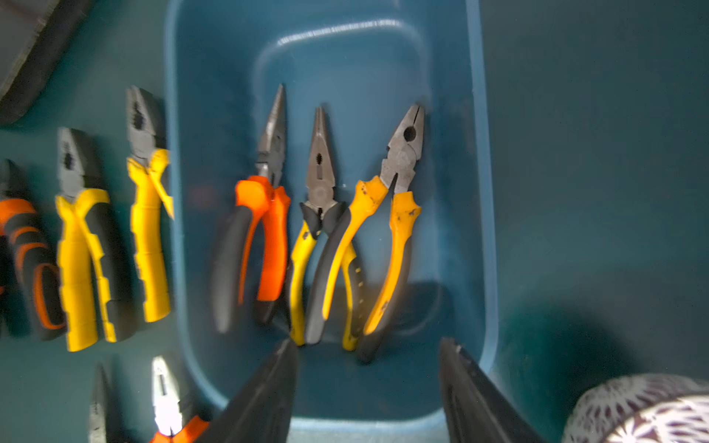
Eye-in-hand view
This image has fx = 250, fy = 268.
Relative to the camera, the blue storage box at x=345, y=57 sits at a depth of 193 millimetres.
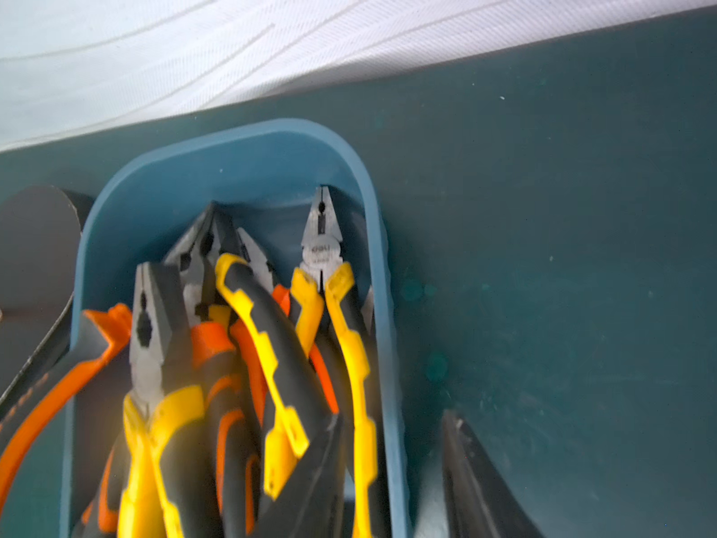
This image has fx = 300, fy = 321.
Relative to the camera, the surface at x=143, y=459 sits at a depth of 133 millimetres.
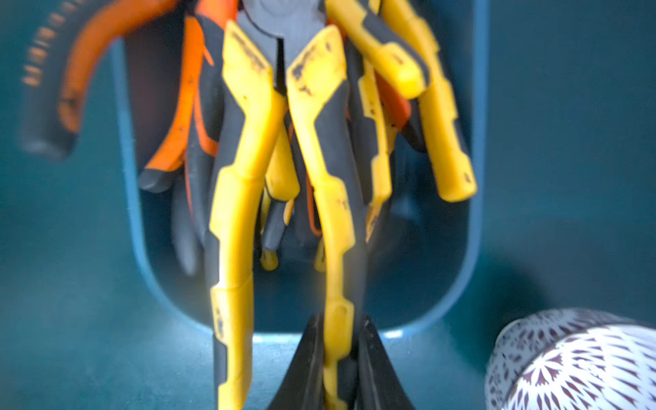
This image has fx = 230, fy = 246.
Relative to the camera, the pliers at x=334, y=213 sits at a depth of 66 millimetres.
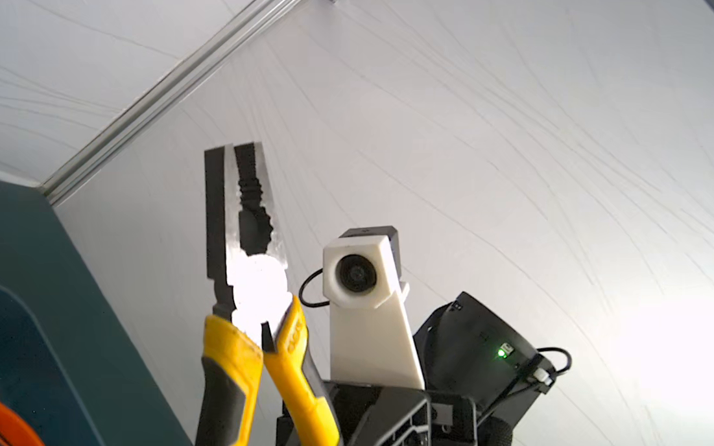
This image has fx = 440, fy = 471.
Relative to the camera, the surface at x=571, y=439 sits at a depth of 675 millimetres.
